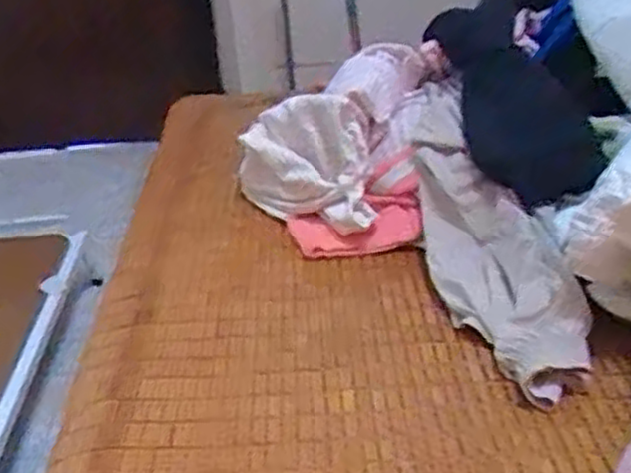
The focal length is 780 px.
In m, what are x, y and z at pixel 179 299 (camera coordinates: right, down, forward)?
(-0.159, 0.074, 0.902)

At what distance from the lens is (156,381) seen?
2.517 ft

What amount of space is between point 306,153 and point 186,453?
0.487 m

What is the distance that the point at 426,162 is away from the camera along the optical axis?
37.61 inches

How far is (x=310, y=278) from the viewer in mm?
961

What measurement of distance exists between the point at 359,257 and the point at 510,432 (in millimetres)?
326

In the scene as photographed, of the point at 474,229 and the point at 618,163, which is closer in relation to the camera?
the point at 618,163

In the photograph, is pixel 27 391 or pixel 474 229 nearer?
pixel 474 229

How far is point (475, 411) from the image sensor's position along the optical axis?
724 mm

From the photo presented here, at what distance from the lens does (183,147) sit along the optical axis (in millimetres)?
1491

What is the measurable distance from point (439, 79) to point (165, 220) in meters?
0.457

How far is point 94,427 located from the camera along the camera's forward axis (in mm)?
711

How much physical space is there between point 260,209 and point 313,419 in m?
0.457

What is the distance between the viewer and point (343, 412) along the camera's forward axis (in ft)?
2.360

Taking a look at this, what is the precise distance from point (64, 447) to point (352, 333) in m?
0.310

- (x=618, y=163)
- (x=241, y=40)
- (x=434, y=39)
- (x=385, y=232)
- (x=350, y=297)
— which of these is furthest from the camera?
(x=241, y=40)

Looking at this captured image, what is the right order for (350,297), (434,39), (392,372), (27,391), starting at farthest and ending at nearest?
(27,391) > (434,39) > (350,297) > (392,372)

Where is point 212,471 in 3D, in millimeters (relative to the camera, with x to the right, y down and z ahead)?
(-88, 201, 662)

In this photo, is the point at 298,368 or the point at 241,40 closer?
the point at 298,368

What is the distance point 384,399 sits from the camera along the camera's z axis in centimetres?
73.4

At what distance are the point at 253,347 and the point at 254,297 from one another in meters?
0.088

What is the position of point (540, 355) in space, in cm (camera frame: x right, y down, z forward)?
(20.9, 11.1, 73.6)

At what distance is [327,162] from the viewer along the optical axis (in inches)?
39.96
